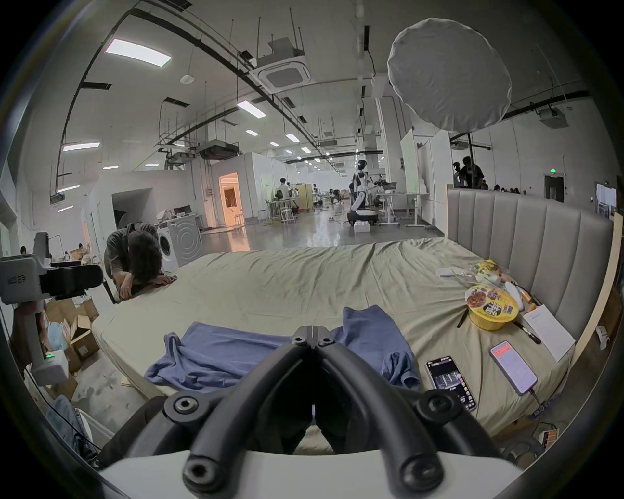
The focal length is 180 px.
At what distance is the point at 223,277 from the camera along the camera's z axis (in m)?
0.92

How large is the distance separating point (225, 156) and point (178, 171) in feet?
7.18

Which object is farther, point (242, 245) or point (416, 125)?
point (416, 125)

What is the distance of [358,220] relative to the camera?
13.008ft

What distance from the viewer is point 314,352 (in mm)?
89

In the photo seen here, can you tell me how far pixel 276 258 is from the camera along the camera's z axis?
1120 millimetres

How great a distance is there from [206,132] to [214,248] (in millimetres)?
5577

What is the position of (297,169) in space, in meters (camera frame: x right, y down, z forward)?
(-0.628, -3.389, 7.271)

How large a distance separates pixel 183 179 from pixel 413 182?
8384 mm

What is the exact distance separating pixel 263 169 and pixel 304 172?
5.678ft

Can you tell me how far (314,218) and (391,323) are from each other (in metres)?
5.74

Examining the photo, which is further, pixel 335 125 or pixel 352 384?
pixel 335 125

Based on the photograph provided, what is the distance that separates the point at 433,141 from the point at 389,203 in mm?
1855

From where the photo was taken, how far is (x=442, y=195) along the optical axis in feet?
8.29

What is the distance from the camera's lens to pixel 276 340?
0.45 m

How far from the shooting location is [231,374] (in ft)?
1.10

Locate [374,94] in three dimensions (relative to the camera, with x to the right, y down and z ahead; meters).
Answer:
(1.671, -4.133, 3.588)

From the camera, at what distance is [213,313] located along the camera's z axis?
0.60m

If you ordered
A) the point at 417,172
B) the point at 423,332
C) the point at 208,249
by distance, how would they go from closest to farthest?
the point at 423,332 → the point at 417,172 → the point at 208,249

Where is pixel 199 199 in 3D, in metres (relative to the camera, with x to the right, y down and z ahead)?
(-4.777, -2.117, 6.736)

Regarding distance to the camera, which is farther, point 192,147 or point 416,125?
point 192,147

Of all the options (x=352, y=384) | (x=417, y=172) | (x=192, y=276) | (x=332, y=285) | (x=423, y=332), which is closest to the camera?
(x=352, y=384)

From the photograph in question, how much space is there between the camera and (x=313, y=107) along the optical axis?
629.9 cm
